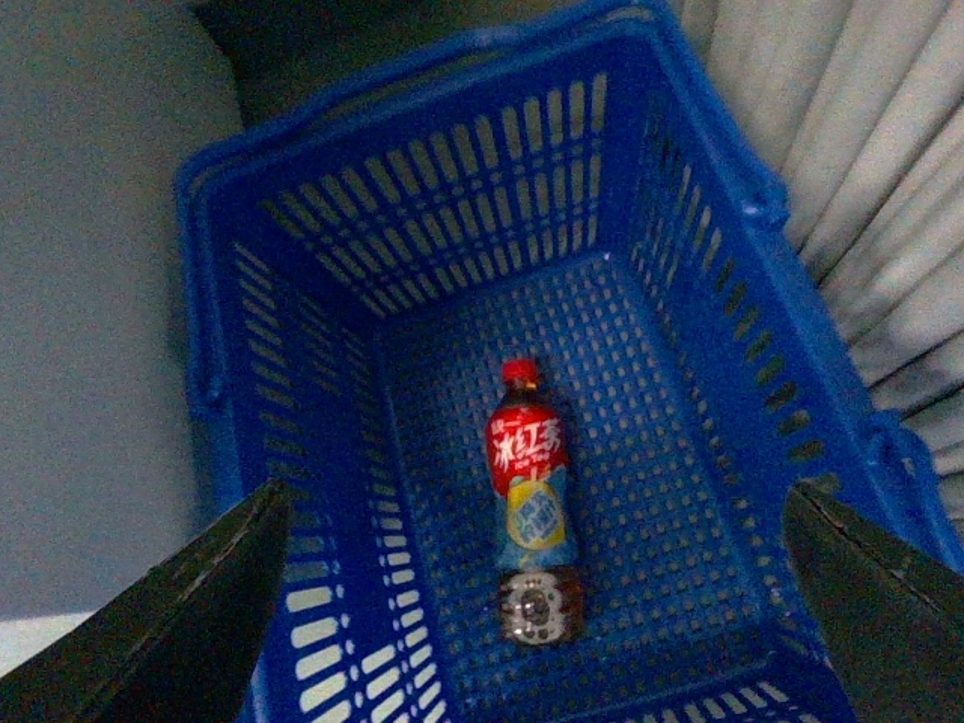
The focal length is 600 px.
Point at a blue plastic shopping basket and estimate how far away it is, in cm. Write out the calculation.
Location: (708, 198)
Edge pixels: (238, 461), (838, 336)
Span in the image = sqrt((838 - 238)^2 + (461 - 336)^2) = 613 px
Physical span: about 31.2 cm
Distance from the camera = focal length * physical span / span in the image = 600 * 31.2 / 613 = 30.5 cm
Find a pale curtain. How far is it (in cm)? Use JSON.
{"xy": [874, 167], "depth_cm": 35.2}
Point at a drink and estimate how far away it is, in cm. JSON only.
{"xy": [527, 505], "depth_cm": 46.1}
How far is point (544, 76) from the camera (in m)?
0.373
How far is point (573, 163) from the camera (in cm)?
49.2
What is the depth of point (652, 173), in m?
0.412
